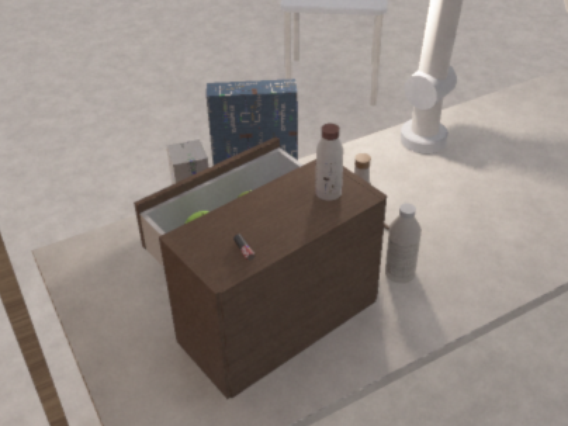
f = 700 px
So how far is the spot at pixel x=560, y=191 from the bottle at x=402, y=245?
Roughly 50 centimetres.
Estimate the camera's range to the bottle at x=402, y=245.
Roughly 132 centimetres.
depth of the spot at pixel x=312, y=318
Roughly 123 centimetres.
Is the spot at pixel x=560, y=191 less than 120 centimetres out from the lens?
No.
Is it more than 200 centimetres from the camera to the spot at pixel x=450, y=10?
No.
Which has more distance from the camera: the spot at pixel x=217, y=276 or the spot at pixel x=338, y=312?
The spot at pixel x=338, y=312.
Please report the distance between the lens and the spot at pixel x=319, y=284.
Roughly 119 centimetres.
